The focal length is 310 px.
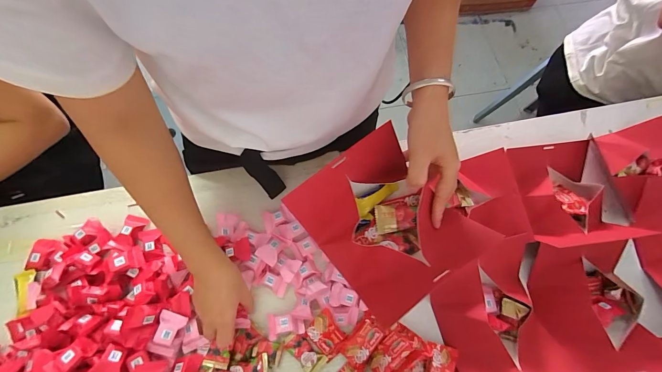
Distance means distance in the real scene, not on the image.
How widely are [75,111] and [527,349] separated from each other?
2.070ft

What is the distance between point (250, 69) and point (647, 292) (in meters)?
0.712

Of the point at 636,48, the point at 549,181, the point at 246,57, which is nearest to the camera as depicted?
the point at 246,57

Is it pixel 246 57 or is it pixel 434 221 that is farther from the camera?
pixel 434 221

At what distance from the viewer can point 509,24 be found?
161.6 cm

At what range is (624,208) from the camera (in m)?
0.548

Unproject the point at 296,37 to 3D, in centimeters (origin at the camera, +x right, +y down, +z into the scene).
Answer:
(-2.8, -11.8, 24.7)

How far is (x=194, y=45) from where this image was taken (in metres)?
0.226

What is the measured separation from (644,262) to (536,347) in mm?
275

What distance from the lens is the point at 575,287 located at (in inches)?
18.55

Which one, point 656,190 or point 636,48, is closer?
point 656,190

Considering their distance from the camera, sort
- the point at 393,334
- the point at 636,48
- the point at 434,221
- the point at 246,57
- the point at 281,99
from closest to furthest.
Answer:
the point at 246,57 < the point at 281,99 < the point at 434,221 < the point at 393,334 < the point at 636,48

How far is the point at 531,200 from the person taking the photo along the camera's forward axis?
50.8cm

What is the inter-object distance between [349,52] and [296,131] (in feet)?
0.386

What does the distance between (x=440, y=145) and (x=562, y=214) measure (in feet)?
1.059

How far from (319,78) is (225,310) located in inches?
12.08

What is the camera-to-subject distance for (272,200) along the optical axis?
0.505m

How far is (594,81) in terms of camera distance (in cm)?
81.3

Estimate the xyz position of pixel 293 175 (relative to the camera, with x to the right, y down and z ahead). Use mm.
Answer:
(-62, -18, 515)

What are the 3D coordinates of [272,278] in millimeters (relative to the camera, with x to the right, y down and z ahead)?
(-89, 141, 471)

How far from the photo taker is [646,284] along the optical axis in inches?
20.65

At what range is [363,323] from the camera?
18.17 inches

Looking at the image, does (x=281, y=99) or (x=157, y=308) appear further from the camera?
(x=157, y=308)
